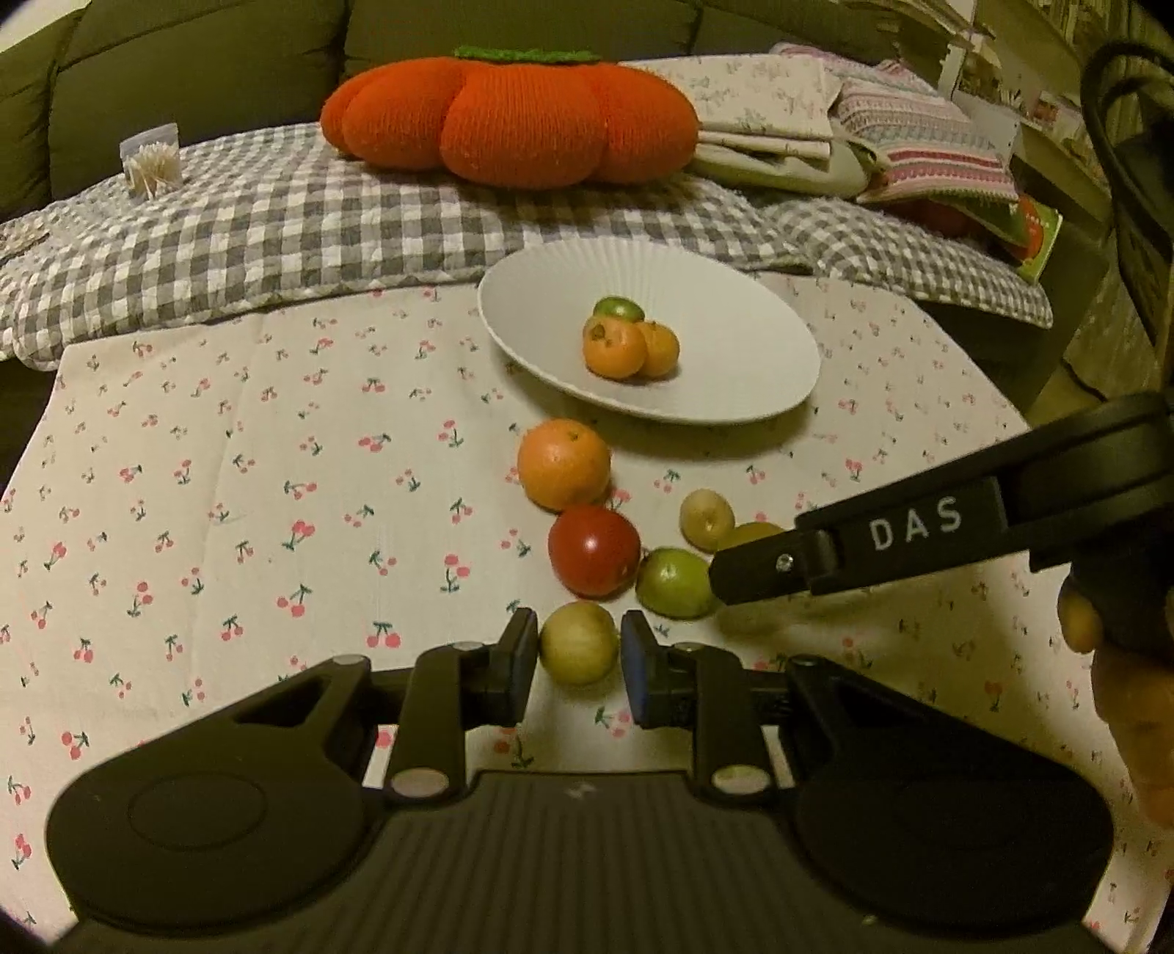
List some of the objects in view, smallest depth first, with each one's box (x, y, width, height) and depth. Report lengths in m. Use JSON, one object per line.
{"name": "red tomato", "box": [548, 505, 93, 93], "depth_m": 0.214}
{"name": "orange fruit", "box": [517, 419, 94, 93], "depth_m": 0.239}
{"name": "orange fruit", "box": [583, 316, 65, 64], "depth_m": 0.293}
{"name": "orange fruit", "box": [635, 321, 45, 57], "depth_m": 0.314}
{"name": "checkered quilt", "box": [0, 124, 811, 245], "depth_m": 0.337}
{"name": "orange pumpkin cushion", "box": [321, 57, 378, 132], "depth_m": 0.338}
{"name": "green lime", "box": [592, 296, 53, 26], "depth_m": 0.342}
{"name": "white plate", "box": [478, 238, 342, 187], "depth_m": 0.342}
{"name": "patterned pillow", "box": [756, 196, 297, 133], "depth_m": 0.503}
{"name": "patterned pillow", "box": [835, 78, 183, 125], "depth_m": 0.527}
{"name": "folded floral fabric", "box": [699, 130, 132, 32], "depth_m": 0.538}
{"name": "folded floral fabric", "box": [630, 54, 209, 88], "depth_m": 0.555}

